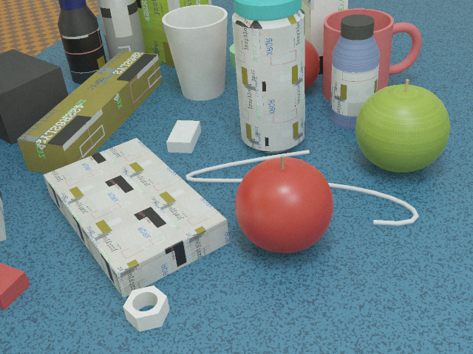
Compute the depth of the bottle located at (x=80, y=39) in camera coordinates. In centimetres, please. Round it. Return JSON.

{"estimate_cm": 65}

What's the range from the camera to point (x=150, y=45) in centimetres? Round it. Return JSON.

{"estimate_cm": 71}

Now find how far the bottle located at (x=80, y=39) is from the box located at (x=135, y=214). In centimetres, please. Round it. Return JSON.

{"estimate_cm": 31}

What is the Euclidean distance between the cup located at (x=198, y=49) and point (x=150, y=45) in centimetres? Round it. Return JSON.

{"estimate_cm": 14}

